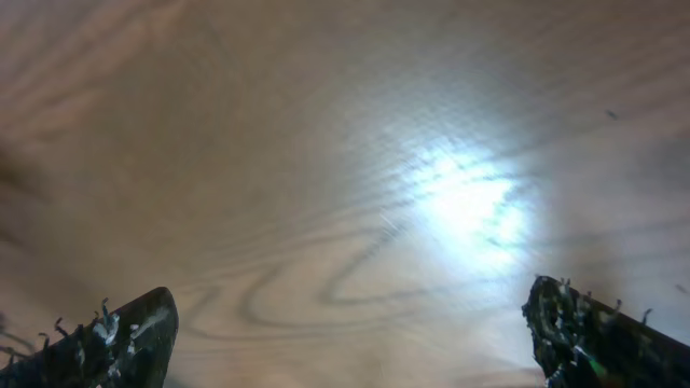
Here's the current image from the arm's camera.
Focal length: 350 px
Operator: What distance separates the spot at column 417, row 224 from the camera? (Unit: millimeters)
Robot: Maybe 229 millimeters.
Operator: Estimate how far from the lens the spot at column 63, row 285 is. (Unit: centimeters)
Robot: The spot at column 63, row 285 sits about 41 centimeters away.
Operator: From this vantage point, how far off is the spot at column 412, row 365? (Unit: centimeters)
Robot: I'd estimate 31 centimeters.
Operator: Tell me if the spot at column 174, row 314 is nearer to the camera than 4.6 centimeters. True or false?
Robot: False
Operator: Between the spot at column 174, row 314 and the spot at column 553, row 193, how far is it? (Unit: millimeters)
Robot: It comes to 193 millimeters.
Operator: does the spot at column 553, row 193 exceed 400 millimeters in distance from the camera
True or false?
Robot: False
